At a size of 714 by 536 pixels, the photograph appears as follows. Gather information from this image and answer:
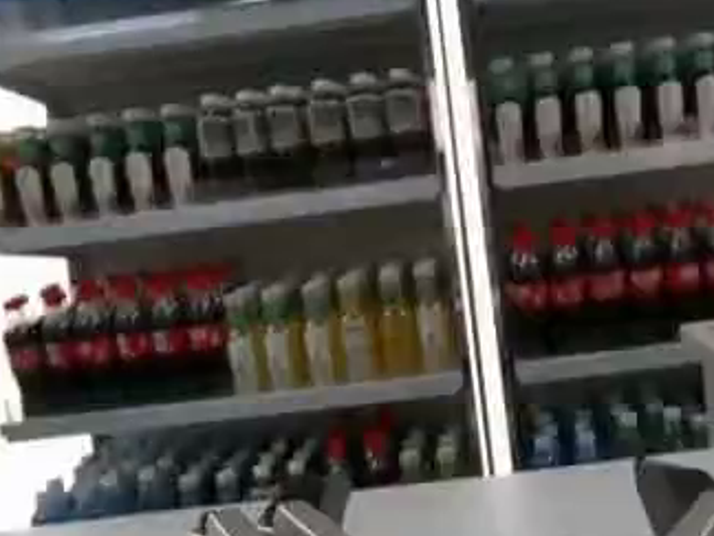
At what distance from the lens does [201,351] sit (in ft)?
4.703

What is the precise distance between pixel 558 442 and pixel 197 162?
871 mm

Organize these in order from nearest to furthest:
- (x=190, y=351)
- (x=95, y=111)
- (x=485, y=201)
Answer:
1. (x=485, y=201)
2. (x=190, y=351)
3. (x=95, y=111)

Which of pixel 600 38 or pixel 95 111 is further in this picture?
pixel 95 111

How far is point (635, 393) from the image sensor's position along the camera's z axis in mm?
1429

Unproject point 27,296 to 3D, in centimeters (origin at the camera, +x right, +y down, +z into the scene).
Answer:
(-64.3, 6.1, 156.6)

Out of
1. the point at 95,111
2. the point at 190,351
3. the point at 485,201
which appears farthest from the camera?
the point at 95,111

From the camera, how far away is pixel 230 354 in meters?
1.417

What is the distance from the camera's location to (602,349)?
4.125 feet

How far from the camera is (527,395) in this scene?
1.497 meters

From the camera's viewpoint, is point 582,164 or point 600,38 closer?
point 582,164

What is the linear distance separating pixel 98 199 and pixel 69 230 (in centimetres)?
7.8

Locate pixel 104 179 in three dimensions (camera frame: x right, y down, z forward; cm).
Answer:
(-46.5, -16.1, 148.1)

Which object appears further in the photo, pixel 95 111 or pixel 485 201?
pixel 95 111

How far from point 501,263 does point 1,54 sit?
1033 mm

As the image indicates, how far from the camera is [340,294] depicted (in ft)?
4.553

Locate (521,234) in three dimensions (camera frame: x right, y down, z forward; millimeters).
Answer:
(306, -62, 1337)

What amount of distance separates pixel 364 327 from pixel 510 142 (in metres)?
0.427

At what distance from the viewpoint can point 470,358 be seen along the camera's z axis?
1.211 m

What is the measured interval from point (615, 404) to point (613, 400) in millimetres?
38

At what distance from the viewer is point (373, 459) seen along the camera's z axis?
135.4 centimetres

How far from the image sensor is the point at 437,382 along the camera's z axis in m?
1.315

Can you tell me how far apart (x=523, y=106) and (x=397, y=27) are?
31.3 centimetres
